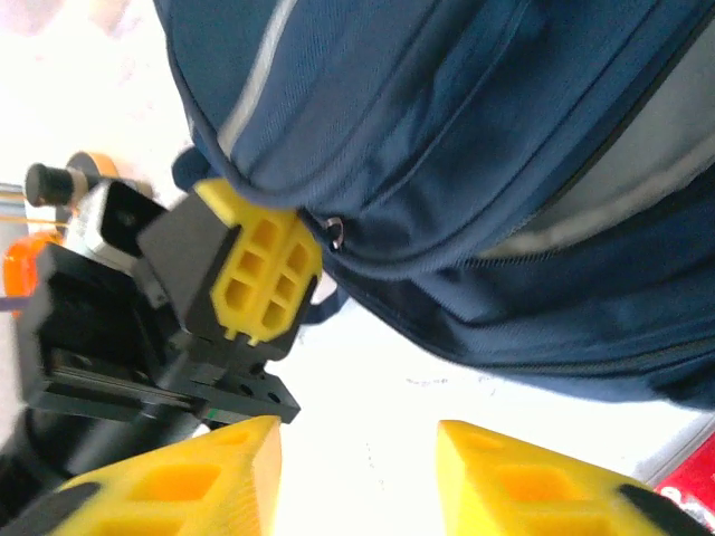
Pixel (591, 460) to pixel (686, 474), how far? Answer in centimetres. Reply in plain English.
Around 3.8 cm, point to point.
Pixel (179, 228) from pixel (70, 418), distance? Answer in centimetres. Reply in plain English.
7.5 cm
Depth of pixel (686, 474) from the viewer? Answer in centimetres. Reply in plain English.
19.1 cm or so.
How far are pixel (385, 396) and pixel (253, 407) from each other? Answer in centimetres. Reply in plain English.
Roughly 14.0 cm.
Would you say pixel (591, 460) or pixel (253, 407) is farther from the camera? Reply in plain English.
Pixel (591, 460) is farther.
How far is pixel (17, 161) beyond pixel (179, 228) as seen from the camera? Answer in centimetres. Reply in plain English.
55.6 cm, approximately.
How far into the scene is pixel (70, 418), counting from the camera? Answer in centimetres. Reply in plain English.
About 14.9 cm.
